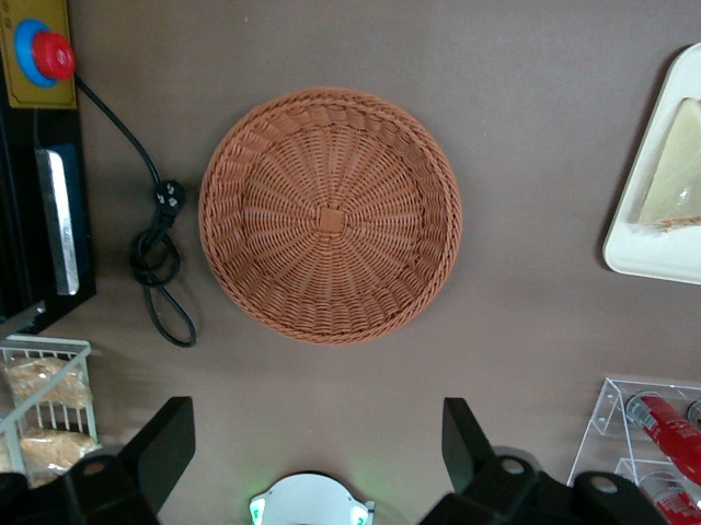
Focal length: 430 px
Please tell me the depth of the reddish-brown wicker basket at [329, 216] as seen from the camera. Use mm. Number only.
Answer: 508
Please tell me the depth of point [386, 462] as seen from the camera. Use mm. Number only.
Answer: 658
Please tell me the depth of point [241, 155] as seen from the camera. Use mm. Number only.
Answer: 468
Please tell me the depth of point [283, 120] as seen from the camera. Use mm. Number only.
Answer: 450
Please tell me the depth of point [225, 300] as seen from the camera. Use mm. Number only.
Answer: 567
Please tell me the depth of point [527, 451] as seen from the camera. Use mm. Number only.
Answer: 646
